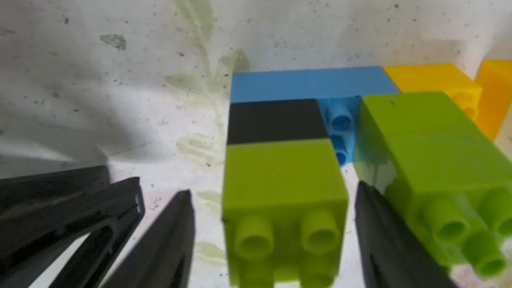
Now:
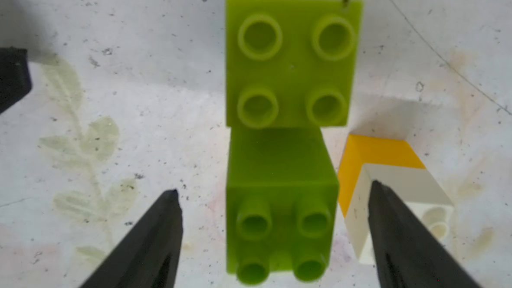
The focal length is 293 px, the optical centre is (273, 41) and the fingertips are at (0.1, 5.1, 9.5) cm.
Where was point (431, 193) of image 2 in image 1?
out of view
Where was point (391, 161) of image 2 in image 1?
out of view
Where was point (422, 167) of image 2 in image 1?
out of view
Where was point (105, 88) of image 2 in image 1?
[238, 16]
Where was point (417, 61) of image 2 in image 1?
out of view
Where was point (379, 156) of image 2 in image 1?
out of view
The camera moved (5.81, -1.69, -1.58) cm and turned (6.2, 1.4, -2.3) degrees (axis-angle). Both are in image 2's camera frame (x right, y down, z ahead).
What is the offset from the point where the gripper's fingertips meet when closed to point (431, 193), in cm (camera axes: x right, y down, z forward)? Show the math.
In image 1: out of view, so can't triangulate
Depth by eye ≈ 11.9 cm
Right of the camera ≈ 6.4 cm
Down from the camera ≈ 5.8 cm
From the fingertips = (right, down, depth) - fingertips = (6.4, 5.8, 11.9) - (0.1, 5.1, 9.5) = (6.3, 0.7, 2.4) cm
Between the fingers? no
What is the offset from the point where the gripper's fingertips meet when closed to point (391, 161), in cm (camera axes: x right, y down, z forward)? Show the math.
In image 1: out of view, so can't triangulate
Depth by eye ≈ 13.3 cm
Right of the camera ≈ 5.4 cm
Down from the camera ≈ 5.1 cm
From the fingertips = (right, down, depth) - fingertips = (5.4, 5.1, 13.3) - (0.1, 5.1, 9.5) = (5.3, 0.0, 3.8) cm
Between the fingers? no
